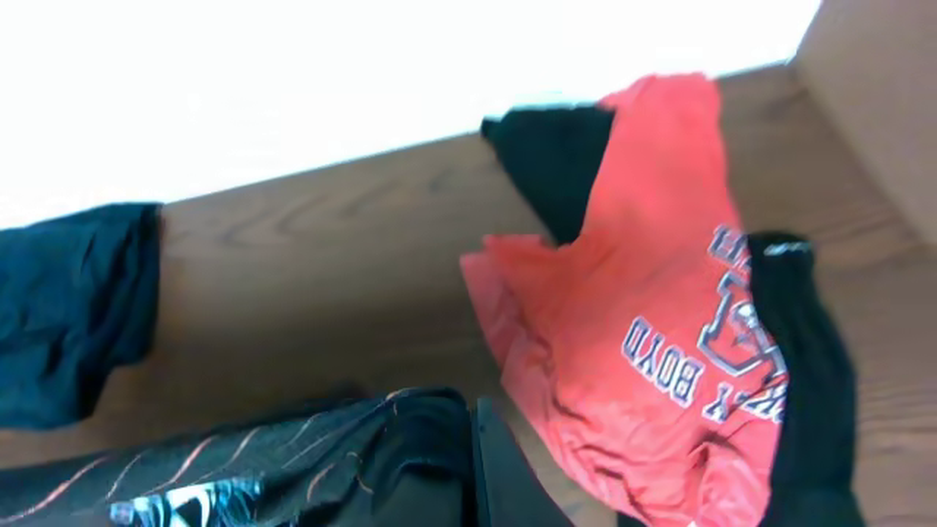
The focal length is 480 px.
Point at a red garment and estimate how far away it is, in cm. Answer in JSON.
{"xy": [636, 350], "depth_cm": 51.6}
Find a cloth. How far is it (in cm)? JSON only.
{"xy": [79, 261], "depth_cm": 64.9}
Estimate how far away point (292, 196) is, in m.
0.74
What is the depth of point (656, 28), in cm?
61.8
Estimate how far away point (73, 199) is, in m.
0.75
